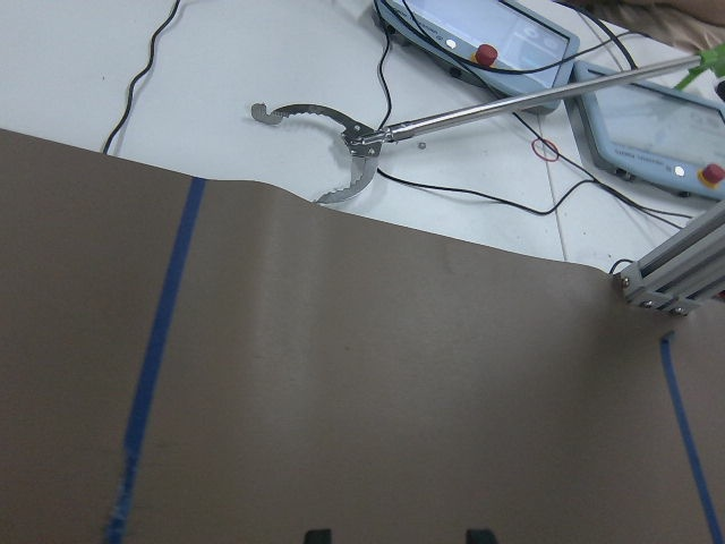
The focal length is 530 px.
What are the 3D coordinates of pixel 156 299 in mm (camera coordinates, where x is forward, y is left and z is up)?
(334, 131, -16)

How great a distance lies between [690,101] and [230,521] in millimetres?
943

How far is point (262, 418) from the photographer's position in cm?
31.6

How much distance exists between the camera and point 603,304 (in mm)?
451

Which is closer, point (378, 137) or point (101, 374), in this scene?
point (101, 374)

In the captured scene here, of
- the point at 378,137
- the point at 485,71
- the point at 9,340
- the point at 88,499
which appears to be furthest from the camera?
the point at 485,71

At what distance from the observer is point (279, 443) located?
312 mm

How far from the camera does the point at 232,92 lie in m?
0.59

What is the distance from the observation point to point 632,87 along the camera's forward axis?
82.9cm

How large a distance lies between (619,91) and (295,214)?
651mm

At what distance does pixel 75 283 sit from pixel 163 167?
0.22m

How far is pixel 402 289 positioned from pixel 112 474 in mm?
221

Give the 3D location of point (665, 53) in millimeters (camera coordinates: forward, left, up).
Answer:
(996, -575, 421)

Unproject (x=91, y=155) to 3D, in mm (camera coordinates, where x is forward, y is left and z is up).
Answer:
(372, 192, 84)

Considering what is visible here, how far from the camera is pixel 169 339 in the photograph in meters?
0.32

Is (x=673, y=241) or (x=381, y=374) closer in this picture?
(x=381, y=374)

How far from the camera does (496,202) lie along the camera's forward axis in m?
0.64

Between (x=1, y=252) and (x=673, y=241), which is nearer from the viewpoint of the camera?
(x=1, y=252)

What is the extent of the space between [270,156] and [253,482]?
36.1 centimetres

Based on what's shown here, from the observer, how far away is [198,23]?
2.083ft

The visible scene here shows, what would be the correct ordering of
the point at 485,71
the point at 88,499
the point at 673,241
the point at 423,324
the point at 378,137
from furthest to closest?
the point at 485,71 > the point at 378,137 > the point at 673,241 > the point at 423,324 > the point at 88,499

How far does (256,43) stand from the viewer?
0.65 metres

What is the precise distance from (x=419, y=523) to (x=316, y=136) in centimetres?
42.6
